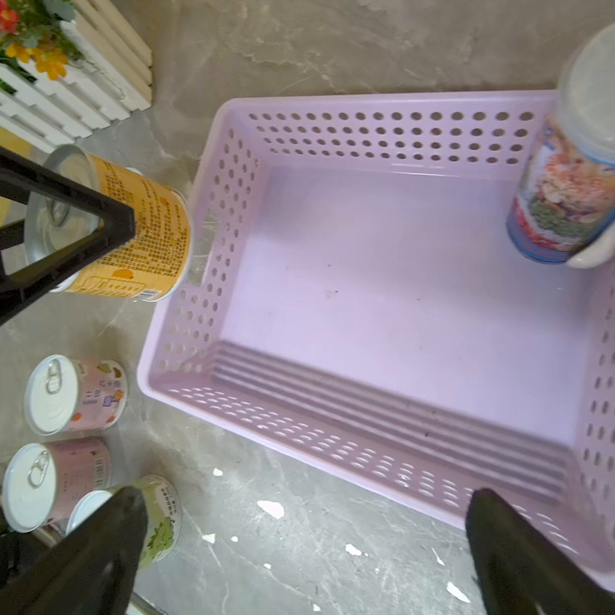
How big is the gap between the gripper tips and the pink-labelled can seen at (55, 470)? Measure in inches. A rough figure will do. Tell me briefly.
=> The pink-labelled can seen at (55, 470) is 13 inches away.
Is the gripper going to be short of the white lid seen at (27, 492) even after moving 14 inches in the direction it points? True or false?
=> false
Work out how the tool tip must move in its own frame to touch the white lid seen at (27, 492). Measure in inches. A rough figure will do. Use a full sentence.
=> Shift 10 inches to the left, 8 inches down and 6 inches forward.
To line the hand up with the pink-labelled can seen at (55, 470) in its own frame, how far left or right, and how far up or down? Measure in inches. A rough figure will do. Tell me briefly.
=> Move 9 inches to the left and 7 inches down.
